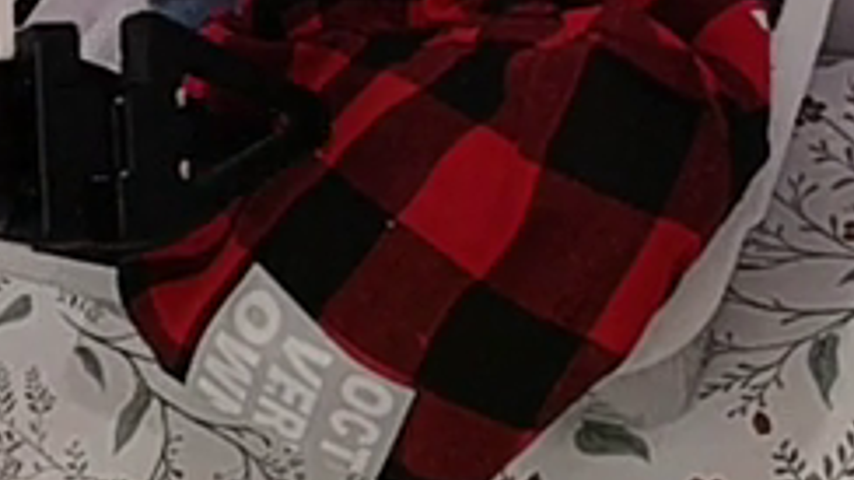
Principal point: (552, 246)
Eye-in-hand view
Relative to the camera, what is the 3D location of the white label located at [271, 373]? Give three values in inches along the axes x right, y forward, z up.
(-3.4, 14.1, -1.5)
